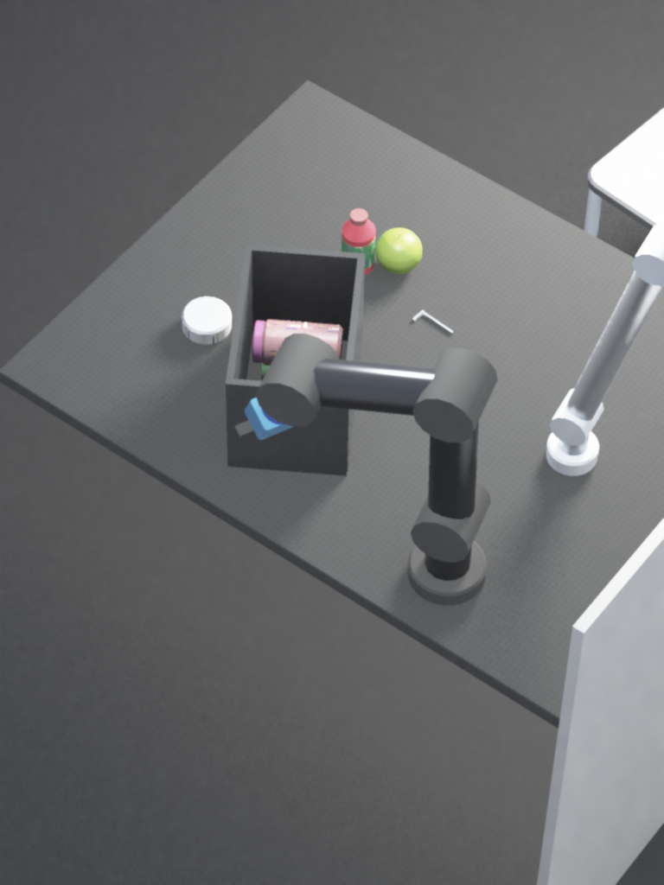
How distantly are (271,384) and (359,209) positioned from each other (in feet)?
2.494

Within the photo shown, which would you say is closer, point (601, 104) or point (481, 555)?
point (481, 555)

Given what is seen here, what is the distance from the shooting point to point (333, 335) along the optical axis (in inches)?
189.59

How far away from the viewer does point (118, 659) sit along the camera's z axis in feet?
18.579

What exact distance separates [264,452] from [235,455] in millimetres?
52

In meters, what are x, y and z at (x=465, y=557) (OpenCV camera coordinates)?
(0.210, 0.180, 4.578)

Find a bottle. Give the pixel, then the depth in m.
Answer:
(360, 237), 5.045 m

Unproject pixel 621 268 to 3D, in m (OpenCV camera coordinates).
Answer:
(0.509, -0.307, 5.138)

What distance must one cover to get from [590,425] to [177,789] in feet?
3.999

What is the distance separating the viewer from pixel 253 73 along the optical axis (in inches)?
261.58

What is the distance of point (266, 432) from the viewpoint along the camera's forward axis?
14.823 ft

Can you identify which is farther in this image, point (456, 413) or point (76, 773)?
point (76, 773)

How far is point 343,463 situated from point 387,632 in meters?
0.953

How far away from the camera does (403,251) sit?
5067 mm

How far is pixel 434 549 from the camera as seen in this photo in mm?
4595

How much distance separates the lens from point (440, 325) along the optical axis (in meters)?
5.046

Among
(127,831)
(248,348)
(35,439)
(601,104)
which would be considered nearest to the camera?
(248,348)

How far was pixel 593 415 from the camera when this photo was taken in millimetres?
4755
